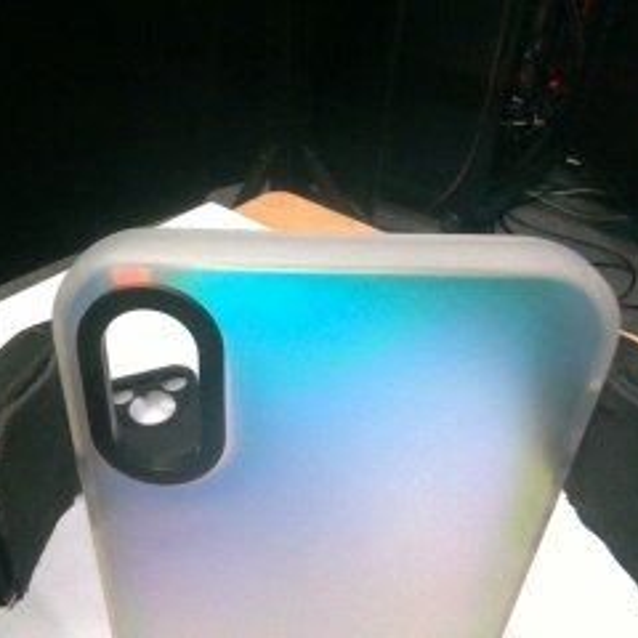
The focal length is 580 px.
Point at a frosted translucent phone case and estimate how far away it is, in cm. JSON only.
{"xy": [330, 400], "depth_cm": 7.2}
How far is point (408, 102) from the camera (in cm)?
145.7
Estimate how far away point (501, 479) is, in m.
0.08
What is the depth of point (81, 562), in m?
0.29
